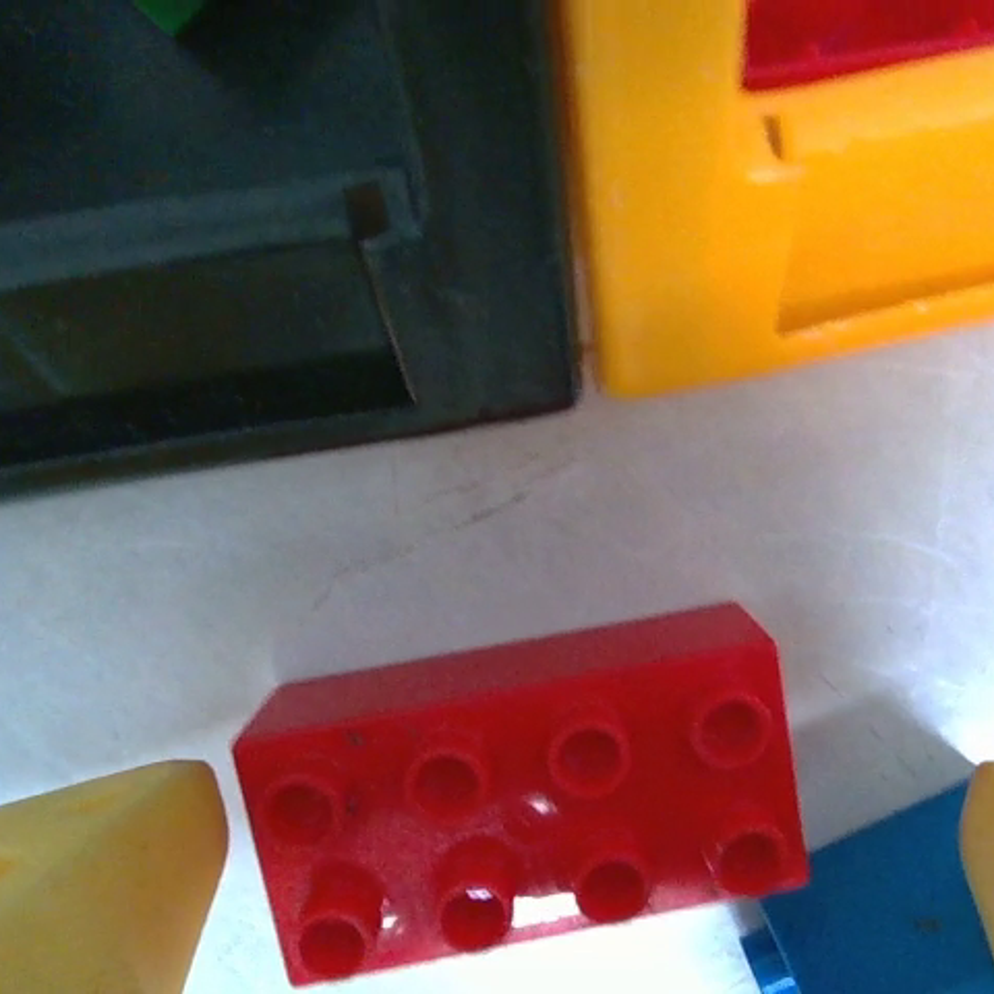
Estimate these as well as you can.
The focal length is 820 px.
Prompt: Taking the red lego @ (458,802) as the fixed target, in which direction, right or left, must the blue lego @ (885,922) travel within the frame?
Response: left

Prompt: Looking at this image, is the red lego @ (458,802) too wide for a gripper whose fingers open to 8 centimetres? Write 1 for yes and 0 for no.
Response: 0

